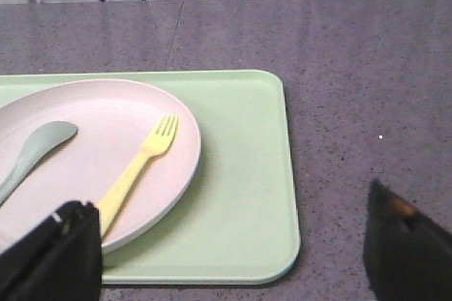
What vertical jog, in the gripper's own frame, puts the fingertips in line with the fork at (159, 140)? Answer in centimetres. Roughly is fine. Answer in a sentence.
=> For the arm to point straight at the fork at (159, 140), its up/down shift in the tool frame is 12 cm down.
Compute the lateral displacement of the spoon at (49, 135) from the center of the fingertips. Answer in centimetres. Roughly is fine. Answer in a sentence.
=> Relative to the jaws, the side-to-side position of the spoon at (49, 135) is 17 cm left.
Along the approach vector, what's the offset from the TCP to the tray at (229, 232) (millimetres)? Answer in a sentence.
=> The forward distance from the fingertips along the approach axis to the tray at (229, 232) is 212 mm.
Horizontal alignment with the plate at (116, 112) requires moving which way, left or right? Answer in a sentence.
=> Aligning the TCP with the plate at (116, 112) requires a shift to the left.
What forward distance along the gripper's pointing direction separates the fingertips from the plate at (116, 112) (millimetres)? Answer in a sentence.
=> Ignoring sideways offset, the plate at (116, 112) is ahead of the fingertips along the gripper's pointing direction by 355 mm.
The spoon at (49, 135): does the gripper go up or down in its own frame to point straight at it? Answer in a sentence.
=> In the tool frame, the vertical direction toward the spoon at (49, 135) is down.
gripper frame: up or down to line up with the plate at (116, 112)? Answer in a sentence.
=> In gripper coordinates, the vertical direction toward the plate at (116, 112) is down.
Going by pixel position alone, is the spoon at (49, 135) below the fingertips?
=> No.
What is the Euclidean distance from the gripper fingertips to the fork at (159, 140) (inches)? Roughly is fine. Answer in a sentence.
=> The distance separating the fork at (159, 140) from the fingertips is 13 in.
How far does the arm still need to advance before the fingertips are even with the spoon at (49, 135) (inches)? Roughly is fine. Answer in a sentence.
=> To be level with the spoon at (49, 135), the gripper must still advance 12 in.
